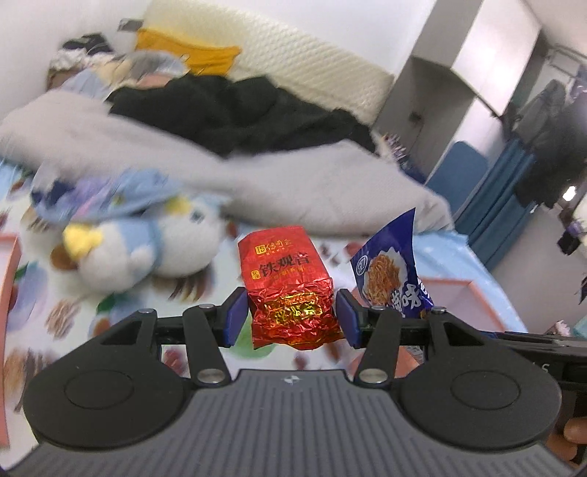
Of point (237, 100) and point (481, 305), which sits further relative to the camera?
point (237, 100)

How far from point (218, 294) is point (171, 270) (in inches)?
3.31

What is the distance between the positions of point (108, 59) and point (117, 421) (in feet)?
5.731

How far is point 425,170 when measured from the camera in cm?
194.5

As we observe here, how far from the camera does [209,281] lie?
16.47 inches

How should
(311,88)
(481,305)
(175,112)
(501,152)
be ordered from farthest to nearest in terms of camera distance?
(501,152) → (311,88) → (175,112) → (481,305)

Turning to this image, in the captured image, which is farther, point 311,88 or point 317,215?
point 311,88

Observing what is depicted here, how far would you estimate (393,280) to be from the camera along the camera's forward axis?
0.670ft

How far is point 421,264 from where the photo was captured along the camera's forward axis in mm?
716

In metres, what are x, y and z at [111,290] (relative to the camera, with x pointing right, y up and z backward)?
(-0.235, -0.078, -0.294)

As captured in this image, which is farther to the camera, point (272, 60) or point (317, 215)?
point (272, 60)

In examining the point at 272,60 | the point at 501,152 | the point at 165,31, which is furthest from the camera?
the point at 501,152

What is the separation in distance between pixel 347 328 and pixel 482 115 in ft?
7.392

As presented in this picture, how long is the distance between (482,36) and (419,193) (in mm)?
1502

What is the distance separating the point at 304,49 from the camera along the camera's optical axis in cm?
151.7

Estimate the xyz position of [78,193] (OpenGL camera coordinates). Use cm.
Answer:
(-34.4, 5.9, -33.9)

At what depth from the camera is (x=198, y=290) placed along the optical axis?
39.6cm

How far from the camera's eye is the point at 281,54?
1506mm

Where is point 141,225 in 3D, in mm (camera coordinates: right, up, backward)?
(-203, 6, -329)

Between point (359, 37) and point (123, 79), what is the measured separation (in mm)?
1549

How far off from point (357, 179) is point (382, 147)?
98.4 cm

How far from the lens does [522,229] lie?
178.1cm

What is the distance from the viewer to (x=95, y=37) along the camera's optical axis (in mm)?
1067
